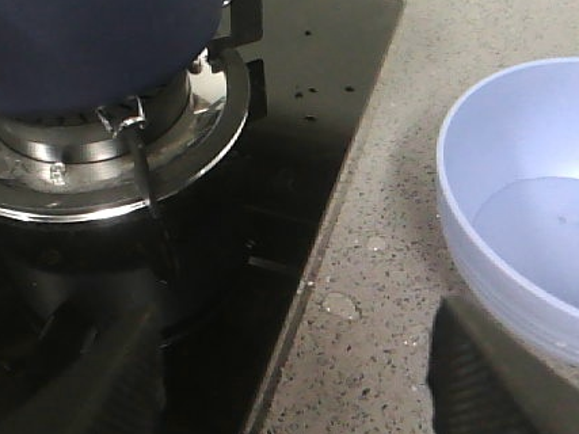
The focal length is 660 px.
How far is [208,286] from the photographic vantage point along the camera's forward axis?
30.8 cm

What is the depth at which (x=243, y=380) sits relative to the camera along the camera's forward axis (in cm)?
28.0

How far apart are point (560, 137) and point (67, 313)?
0.252 meters

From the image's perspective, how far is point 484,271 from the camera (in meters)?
0.241

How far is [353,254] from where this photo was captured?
12.87 inches

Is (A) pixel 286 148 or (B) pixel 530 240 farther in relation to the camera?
(A) pixel 286 148

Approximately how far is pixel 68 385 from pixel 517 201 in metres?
0.285

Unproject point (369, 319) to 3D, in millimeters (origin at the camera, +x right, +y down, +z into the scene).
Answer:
(36, 46, 304)

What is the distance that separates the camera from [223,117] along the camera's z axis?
371mm

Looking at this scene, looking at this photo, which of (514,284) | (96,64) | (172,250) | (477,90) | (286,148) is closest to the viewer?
(514,284)

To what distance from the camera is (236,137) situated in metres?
0.365

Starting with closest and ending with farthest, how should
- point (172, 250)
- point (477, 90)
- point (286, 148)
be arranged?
1. point (477, 90)
2. point (172, 250)
3. point (286, 148)

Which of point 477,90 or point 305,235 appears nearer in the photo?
point 477,90

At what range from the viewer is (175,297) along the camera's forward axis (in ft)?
0.999

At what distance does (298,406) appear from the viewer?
0.914ft

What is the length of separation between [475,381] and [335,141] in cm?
28.0

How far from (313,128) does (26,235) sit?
0.527 ft

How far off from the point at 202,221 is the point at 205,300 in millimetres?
46

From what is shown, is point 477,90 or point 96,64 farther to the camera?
point 477,90

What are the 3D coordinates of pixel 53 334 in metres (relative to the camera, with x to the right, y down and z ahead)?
(-0.101, 0.050, 0.293)

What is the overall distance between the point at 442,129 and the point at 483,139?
58 mm

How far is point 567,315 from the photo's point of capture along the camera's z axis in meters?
0.223

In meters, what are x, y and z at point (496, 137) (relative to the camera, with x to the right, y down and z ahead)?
(0.105, -0.040, 0.333)
